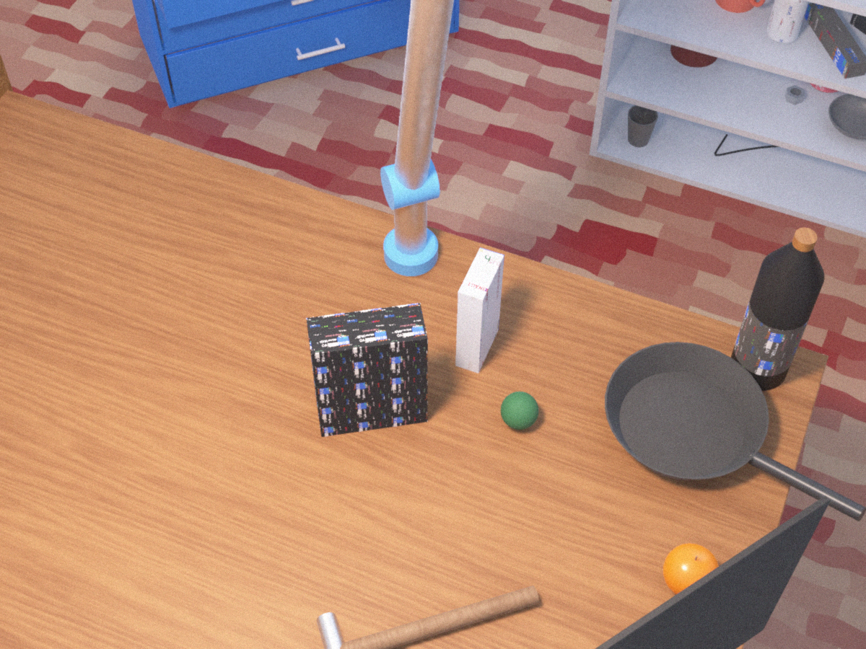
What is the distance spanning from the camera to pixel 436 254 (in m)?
2.09

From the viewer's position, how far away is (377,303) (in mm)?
2058

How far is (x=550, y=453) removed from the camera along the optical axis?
1.89 meters

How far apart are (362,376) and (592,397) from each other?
37.5 centimetres

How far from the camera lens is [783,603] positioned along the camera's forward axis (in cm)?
241.2

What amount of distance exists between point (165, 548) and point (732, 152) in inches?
72.37

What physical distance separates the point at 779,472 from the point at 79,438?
1.02 m

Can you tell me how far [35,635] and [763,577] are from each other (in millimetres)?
953

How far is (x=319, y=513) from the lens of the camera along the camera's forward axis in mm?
1831

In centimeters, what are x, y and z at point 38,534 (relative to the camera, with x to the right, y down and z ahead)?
(-55.5, 29.6, 180.9)

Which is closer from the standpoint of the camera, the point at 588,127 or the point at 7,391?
the point at 7,391

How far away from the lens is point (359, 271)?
2097 millimetres

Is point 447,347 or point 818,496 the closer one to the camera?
point 818,496

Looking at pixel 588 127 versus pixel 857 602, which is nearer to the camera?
pixel 857 602

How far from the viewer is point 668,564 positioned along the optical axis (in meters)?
1.73

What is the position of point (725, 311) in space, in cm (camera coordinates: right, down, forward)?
(64.2, -2.8, 282.3)

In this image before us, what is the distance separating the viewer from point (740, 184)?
3029mm

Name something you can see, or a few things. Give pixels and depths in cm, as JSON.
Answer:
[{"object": "pan", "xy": [698, 417], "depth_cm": 192.7}]
